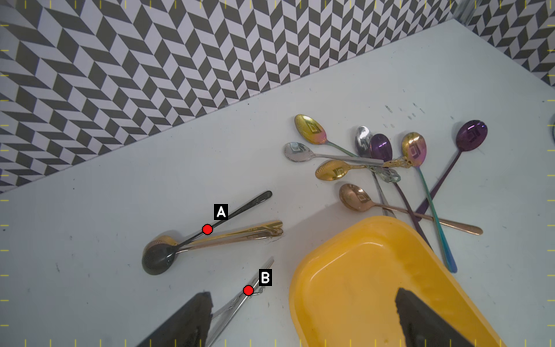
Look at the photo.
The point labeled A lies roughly 25 cm from the fingertips.
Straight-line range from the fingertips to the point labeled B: 20 cm.
